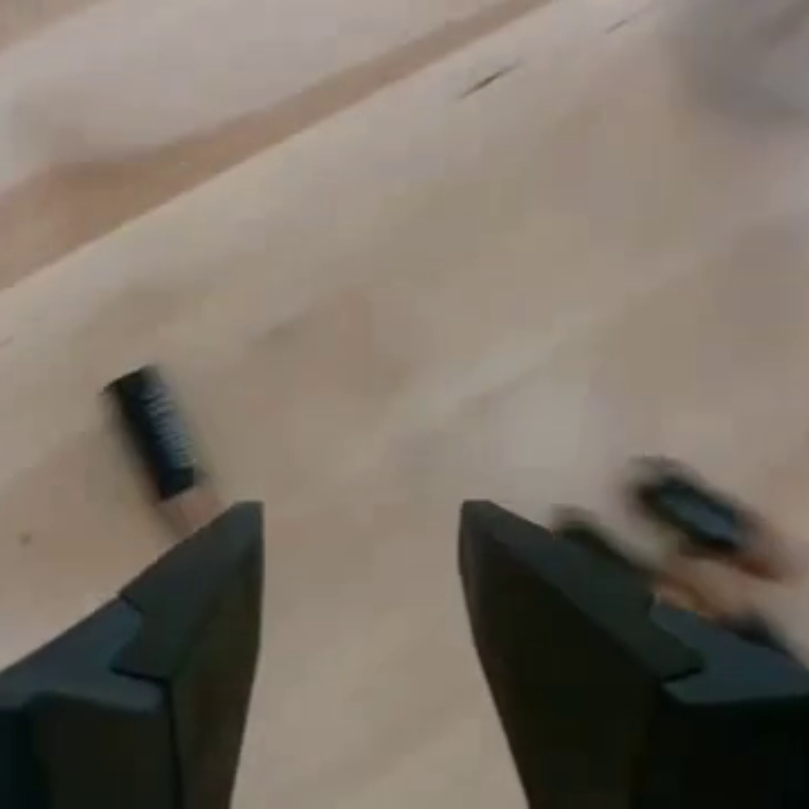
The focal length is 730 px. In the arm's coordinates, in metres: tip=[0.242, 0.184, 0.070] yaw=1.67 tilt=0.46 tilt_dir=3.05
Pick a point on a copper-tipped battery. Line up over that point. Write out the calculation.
Copper-tipped battery: at (149, 414)
Spot straight below the gripper: (312, 516)
Error right in the picture ≈ -0.044 m
Error up in the picture ≈ 0.028 m
Picture right, in the arm's axes = (cos(yaw), sin(yaw)) = (cos(1.67), sin(1.67)) = (-0.099, 0.995)
Picture up, in the arm's axes = (-sin(yaw), cos(yaw)) = (-0.995, -0.099)
Move = error right × picture right + error up × picture up = -0.044 × (-0.099, 0.995) + 0.028 × (-0.995, -0.099) = (-0.024, -0.047) m
Goal = tip + move = (0.242, 0.184) + (-0.024, -0.047) = (0.218, 0.137) m
Length of the move = √((-0.024)² + (-0.047)²) = 0.053 m
Lined up before the move (within 0.02 m)? 0.053 ≥ 0.02, so no
